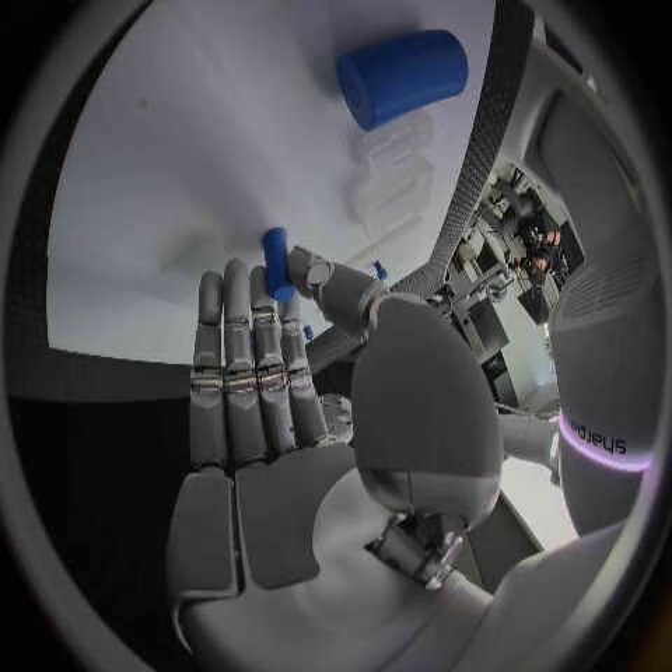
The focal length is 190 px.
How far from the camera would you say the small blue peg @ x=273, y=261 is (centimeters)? 10.8cm
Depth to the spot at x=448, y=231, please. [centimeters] 27.2cm
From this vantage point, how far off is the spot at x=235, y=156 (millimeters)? 72mm
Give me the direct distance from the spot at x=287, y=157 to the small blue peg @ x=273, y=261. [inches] 2.0in
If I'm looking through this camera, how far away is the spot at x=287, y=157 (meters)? 0.088m
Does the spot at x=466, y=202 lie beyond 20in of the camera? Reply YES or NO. NO
